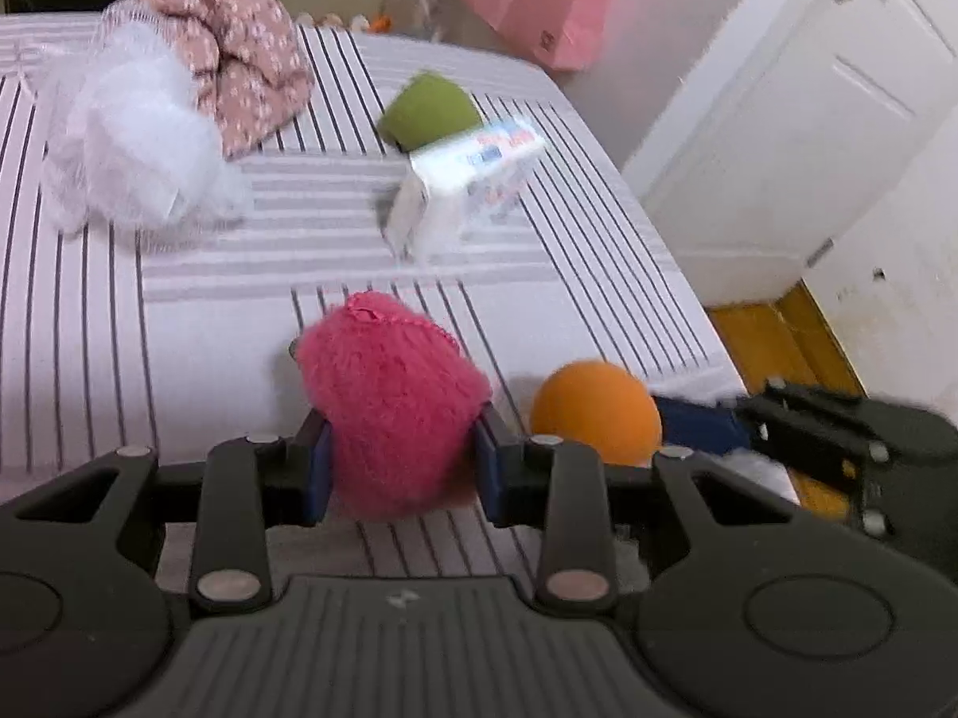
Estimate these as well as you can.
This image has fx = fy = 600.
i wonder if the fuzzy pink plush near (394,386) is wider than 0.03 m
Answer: yes
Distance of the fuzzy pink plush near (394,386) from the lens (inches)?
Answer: ~5.6 in
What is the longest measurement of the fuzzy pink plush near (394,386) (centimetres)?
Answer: ~6.0 cm
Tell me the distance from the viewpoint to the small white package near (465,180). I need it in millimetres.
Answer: ~228 mm
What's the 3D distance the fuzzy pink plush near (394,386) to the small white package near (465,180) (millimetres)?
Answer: ~110 mm
